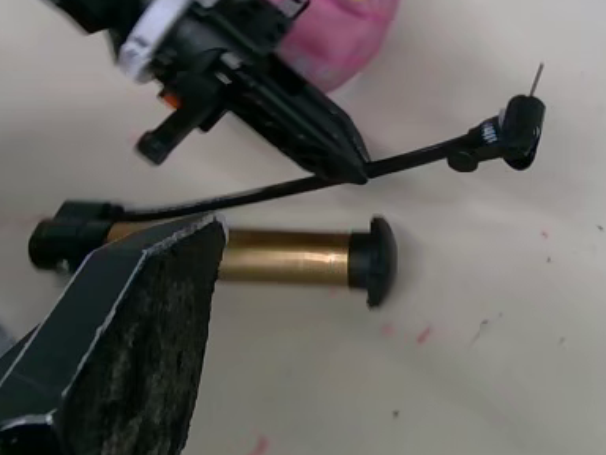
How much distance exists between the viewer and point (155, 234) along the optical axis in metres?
0.087

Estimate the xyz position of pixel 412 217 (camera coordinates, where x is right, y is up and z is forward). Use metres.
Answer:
(0.063, 0.006, 0.349)

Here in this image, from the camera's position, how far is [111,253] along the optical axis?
0.079 m

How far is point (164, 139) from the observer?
0.266m

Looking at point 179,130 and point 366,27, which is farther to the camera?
point 366,27

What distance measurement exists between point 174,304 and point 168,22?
188 millimetres

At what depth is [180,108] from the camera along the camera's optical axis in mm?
264

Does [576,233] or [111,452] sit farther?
[576,233]

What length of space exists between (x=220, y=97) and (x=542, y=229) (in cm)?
19.2

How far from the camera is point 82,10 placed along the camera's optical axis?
0.843 feet

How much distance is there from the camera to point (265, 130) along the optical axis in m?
0.283

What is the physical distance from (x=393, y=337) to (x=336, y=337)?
0.091ft

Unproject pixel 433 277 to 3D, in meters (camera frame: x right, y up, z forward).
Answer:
(0.069, -0.026, 0.324)

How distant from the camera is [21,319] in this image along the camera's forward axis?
13.17 inches

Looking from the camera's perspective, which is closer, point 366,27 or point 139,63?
point 139,63

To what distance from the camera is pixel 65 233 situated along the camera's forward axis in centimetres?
33.4

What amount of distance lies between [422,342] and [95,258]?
24.5cm

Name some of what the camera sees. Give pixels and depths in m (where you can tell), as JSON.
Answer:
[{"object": "needle", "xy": [535, 84]}, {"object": "black fitting", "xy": [518, 127], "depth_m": 0.241}]
